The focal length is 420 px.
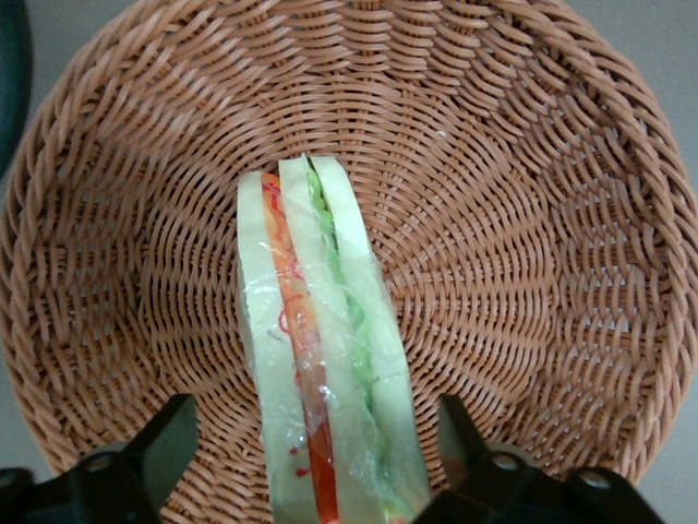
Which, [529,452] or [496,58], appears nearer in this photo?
[496,58]

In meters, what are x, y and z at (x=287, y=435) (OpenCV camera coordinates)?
(-0.019, 0.048, 0.122)

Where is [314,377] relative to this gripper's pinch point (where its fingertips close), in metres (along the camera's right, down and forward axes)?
(0.001, -0.019, -0.034)

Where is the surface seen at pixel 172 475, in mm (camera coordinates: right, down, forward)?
(-55, 64, 130)

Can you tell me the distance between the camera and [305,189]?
0.580ft

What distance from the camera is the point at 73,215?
18.3 cm

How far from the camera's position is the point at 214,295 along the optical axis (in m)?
0.218

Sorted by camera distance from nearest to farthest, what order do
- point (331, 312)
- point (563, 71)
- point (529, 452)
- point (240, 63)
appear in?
point (331, 312)
point (563, 71)
point (240, 63)
point (529, 452)

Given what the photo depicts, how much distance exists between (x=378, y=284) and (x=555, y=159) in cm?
10.6

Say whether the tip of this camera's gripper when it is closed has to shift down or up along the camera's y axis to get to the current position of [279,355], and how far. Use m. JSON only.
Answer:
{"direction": "up", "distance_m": 0.024}

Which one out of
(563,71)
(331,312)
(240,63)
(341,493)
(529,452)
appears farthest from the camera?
(529,452)

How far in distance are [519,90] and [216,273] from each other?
0.541 ft

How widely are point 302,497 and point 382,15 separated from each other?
0.584ft

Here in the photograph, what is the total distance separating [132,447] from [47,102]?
0.137 m

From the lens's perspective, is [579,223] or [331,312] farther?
[579,223]

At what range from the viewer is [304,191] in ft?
0.578

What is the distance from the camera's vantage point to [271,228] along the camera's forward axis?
0.166m

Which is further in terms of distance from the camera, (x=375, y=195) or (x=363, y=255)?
(x=375, y=195)

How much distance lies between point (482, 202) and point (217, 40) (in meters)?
0.138

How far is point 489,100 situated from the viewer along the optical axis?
19.2 centimetres

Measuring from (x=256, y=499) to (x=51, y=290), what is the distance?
14.4cm

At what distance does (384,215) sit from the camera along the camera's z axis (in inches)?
8.24

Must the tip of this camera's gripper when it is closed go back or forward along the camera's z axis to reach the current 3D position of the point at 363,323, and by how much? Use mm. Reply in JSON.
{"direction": "back", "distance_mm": 21}

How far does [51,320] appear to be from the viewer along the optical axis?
0.186 m

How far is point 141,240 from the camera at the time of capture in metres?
0.213

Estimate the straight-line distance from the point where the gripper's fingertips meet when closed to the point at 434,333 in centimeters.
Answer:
7.9

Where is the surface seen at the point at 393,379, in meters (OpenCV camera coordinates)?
(0.013, 0.035, 0.133)
